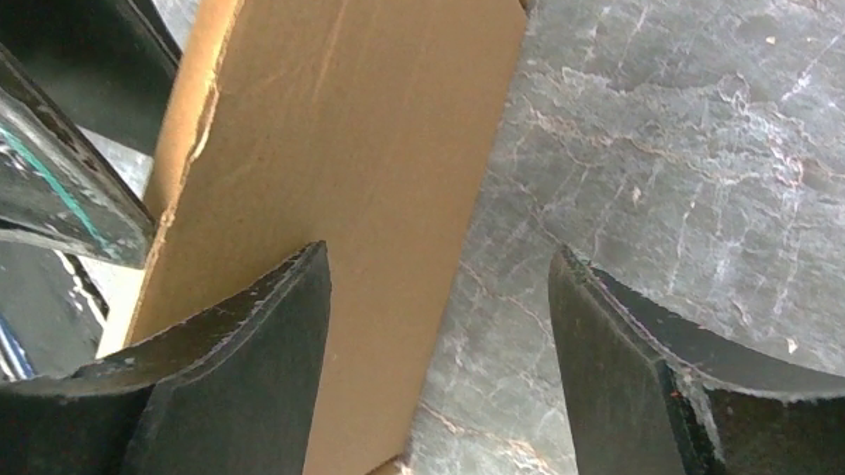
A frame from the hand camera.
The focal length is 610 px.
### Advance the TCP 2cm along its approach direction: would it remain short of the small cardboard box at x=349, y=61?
Yes

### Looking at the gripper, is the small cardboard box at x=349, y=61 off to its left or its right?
Hmm, left.

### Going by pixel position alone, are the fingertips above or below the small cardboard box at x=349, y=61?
The fingertips appear below the small cardboard box at x=349, y=61 in the 2D image.

